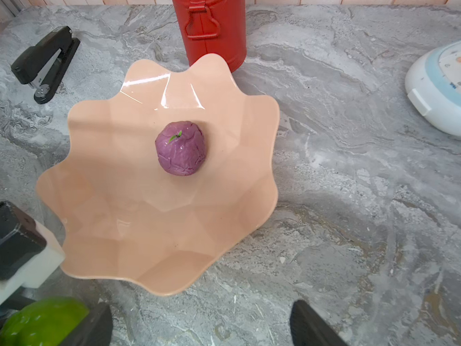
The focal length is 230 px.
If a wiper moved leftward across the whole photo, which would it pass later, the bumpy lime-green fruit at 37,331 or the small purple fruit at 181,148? the bumpy lime-green fruit
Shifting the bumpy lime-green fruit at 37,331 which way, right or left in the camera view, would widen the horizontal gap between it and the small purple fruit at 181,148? left
